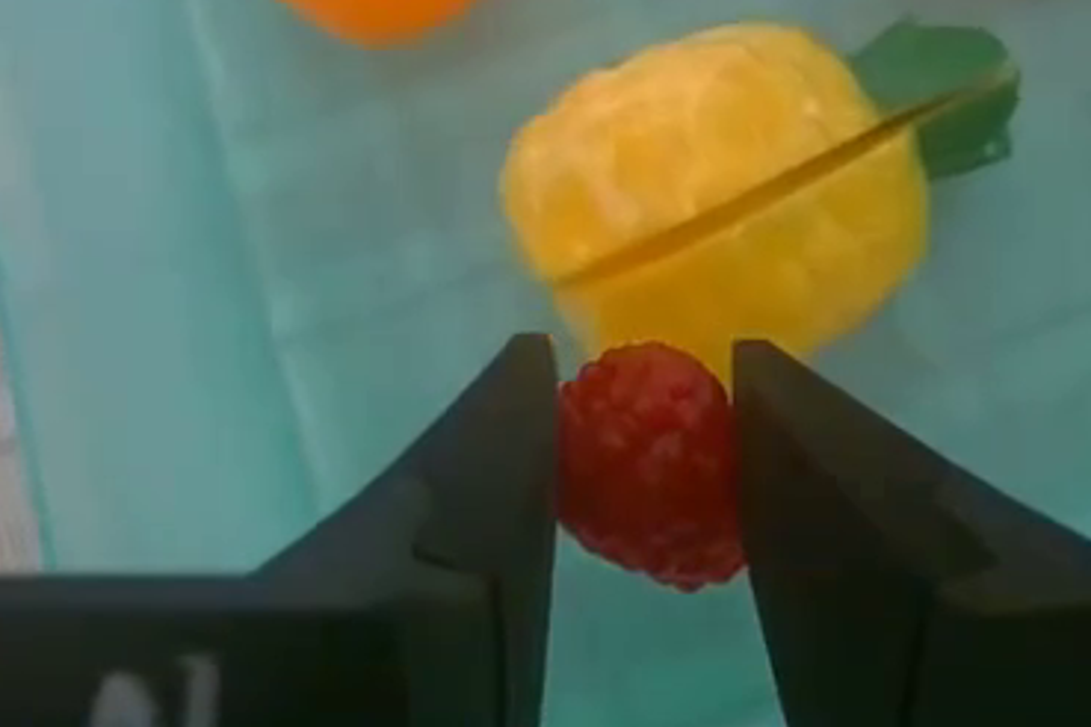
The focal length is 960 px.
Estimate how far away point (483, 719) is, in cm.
6.3
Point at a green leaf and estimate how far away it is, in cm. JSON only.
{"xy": [962, 99], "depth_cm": 14.4}
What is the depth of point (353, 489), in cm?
16.7
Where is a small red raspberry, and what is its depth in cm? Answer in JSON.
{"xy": [648, 456], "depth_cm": 9.9}
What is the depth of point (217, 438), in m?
0.170
